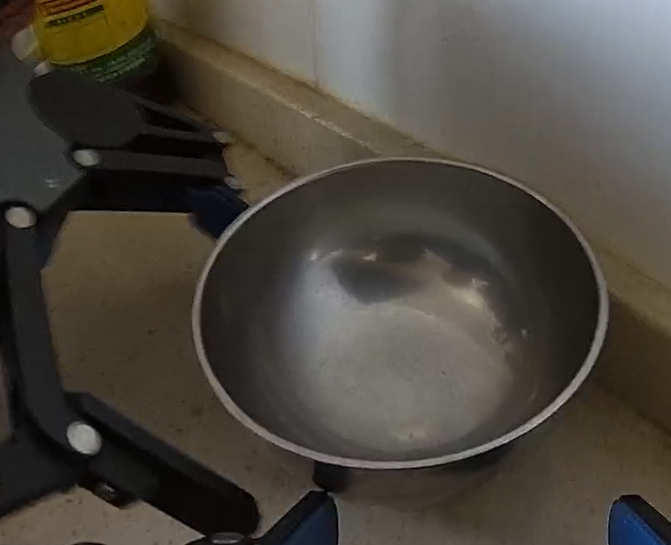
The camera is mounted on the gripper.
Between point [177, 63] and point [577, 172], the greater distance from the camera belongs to point [177, 63].
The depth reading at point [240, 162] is 337 millimetres.
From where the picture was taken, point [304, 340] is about 198 millimetres away.
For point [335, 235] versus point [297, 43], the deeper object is point [297, 43].
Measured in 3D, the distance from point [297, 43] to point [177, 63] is 96 millimetres.
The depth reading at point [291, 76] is 318 millimetres.
